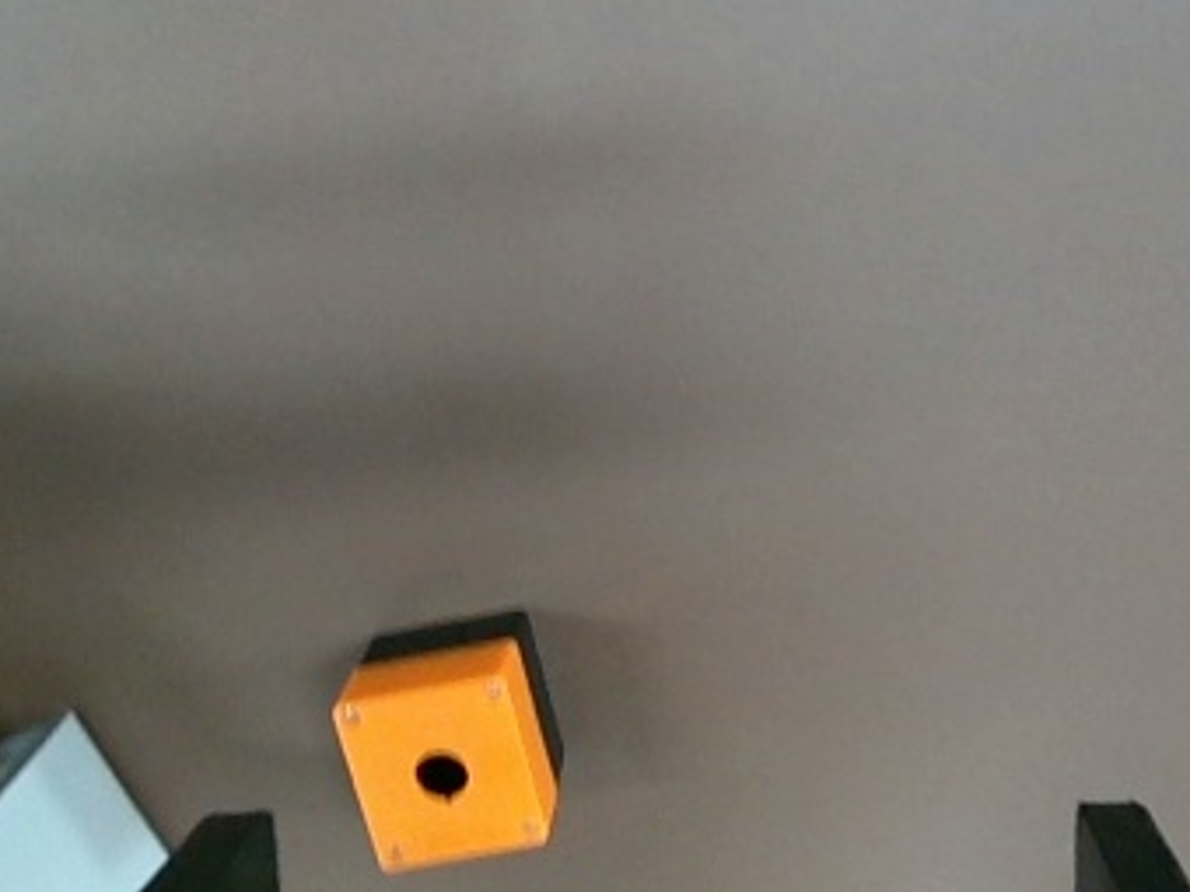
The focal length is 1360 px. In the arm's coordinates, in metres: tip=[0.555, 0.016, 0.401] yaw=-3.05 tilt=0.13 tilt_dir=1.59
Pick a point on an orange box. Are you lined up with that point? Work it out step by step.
Orange box: pixel (446, 715)
Going straight down, the gripper lands at: (739, 236)
Gap right in the picture ≈ -0.121 m
Gap up in the picture ≈ -0.184 m
Picture right, in the arm's axes = (cos(yaw), sin(yaw)) = (cos(-3.05), sin(-3.05)) = (-0.996, -0.091)
Picture up, in the arm's axes = (-sin(yaw), cos(yaw)) = (0.091, -0.996)
Move = gap right × picture right + gap up × picture up = -0.121 × (-0.996, -0.091) + (-0.184) × (0.091, -0.996) = (0.104, 0.194) m
Goal = tip + move = (0.555, 0.016) + (0.104, 0.194) = (0.659, 0.210) m
Distance to move = √(0.104² + 0.194²) = 0.220 m
Lined up (within 0.02 m)? 0.220 ≥ 0.02, so no
